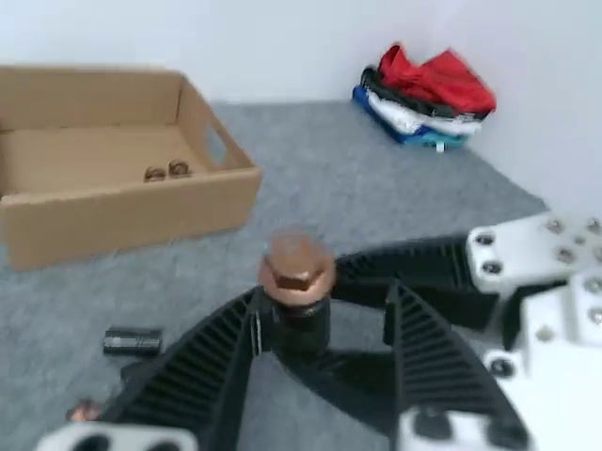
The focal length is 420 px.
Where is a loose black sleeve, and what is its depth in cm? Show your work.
Pixel: (133, 341)
Edge pixels: (132, 355), (133, 327)
Apparent size = √((133 - 132)² + (355 - 327)²) = 28 px
Real size ≈ 1.8 cm
Distance from the camera = focal length · real size / apparent size = 420 · 1.8 / 28 = 27.0 cm
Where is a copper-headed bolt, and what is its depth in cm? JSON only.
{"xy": [296, 264], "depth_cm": 12.1}
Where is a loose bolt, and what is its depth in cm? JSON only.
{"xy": [83, 410], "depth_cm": 23.6}
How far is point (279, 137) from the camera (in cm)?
55.3
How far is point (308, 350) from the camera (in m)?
0.136
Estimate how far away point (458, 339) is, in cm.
9.5
